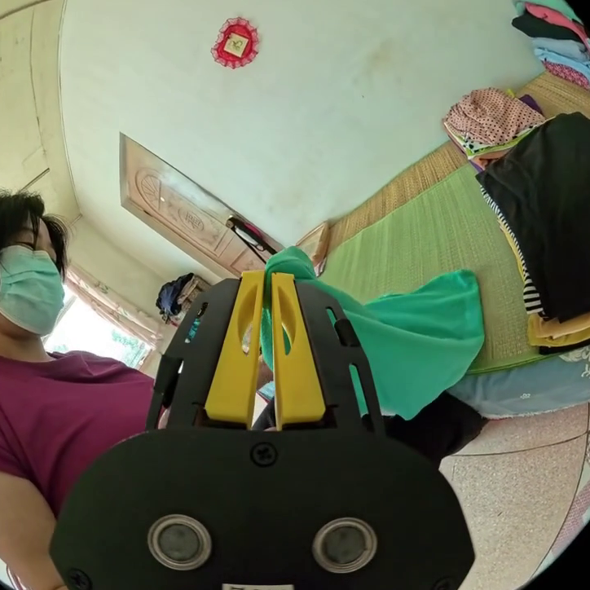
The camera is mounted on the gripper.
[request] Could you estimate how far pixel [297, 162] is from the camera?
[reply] 1.0 m
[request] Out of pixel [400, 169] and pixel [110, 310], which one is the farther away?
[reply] pixel [110, 310]
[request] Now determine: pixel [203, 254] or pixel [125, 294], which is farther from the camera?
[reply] pixel [125, 294]
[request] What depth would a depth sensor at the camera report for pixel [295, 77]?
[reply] 0.7 m
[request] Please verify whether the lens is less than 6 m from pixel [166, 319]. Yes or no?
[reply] yes
